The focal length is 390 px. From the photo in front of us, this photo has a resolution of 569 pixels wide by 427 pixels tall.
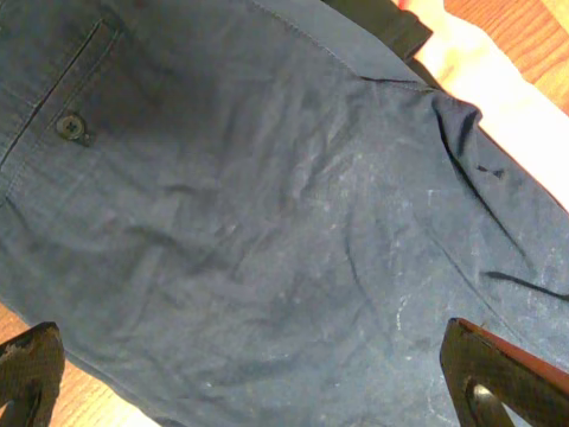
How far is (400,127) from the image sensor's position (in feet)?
0.893

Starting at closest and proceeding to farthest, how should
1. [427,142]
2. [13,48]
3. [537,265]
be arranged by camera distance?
[13,48]
[427,142]
[537,265]

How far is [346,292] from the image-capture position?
26.4cm

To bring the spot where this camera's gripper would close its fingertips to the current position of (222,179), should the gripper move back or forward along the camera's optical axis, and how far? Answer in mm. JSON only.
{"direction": "forward", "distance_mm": 153}

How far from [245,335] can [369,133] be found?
158mm

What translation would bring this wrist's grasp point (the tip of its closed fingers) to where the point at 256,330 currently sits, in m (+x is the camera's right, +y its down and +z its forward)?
(-0.010, 0.042, 0.156)

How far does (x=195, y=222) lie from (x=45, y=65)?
13.5 centimetres

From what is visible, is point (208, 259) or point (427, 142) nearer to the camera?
point (208, 259)

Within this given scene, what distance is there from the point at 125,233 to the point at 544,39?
36.3 cm

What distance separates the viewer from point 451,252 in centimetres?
28.2

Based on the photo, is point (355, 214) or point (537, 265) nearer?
point (355, 214)

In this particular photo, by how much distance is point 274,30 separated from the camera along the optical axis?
0.833ft

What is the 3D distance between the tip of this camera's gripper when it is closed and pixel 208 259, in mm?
156

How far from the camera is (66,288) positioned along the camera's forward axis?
0.735 ft

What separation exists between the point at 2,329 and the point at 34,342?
0.192m

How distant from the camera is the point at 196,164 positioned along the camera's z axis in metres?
0.244

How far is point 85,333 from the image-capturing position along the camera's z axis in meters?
0.225

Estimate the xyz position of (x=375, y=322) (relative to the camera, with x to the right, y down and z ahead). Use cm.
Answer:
(6.1, 7.4, 26.8)

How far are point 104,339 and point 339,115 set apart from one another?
20.8 cm

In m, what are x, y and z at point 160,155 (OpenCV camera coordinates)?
(-0.079, -0.037, 0.240)

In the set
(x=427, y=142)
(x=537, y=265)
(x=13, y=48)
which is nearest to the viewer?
(x=13, y=48)

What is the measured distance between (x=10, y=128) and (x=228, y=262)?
15.8 cm

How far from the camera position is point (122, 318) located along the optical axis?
0.757 feet

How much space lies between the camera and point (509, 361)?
0.076m

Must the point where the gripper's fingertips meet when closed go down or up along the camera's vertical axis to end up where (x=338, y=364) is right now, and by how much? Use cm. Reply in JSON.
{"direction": "down", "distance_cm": 6.7}

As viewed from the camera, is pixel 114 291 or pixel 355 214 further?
pixel 355 214

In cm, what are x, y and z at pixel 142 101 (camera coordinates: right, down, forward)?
(-9.1, -7.2, 23.8)
